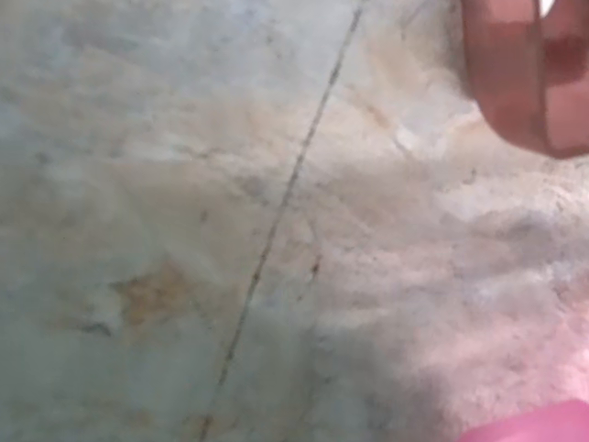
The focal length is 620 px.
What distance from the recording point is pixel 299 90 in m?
0.086

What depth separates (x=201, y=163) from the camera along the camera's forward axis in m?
0.086

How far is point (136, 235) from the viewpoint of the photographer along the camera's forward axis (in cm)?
8.6

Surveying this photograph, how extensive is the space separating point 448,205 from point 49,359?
55mm

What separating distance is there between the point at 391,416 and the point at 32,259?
5.5 cm

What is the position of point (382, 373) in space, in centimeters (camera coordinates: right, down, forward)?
(1.5, 2.3, 10.0)

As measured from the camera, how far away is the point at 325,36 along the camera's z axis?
8.5 centimetres

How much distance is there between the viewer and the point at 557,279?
4.14 inches

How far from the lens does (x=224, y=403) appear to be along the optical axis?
0.311 ft

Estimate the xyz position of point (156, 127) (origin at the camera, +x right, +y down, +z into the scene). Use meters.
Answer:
(-0.016, -0.011, 0.084)

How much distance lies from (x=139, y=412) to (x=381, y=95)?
0.050 metres

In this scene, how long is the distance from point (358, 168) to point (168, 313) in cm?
3.0

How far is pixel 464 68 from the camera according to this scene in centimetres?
9.1

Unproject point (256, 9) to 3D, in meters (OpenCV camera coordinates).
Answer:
(-0.004, -0.026, 0.082)

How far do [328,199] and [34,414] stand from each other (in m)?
0.042

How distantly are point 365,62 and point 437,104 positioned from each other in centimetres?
1.3

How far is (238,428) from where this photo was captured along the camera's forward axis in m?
0.096

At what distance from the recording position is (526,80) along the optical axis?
7.6cm
